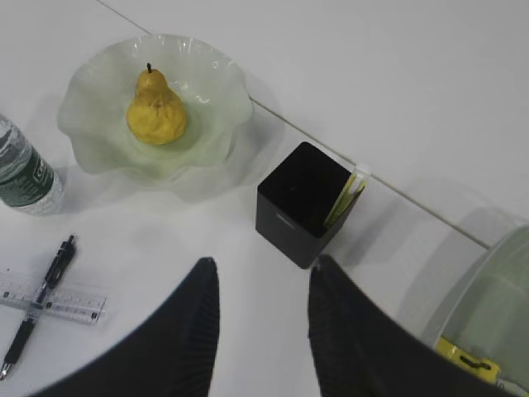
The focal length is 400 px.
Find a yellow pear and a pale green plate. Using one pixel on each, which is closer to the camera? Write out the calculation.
Yellow pear: pixel (157, 119), depth ≈ 46.0 cm
Pale green plate: pixel (207, 78), depth ≈ 53.0 cm
Compare the depths: 46.0 < 53.0
Answer: yellow pear
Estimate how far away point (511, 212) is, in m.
0.476
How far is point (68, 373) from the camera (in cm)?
38.6
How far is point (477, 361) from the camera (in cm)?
38.5
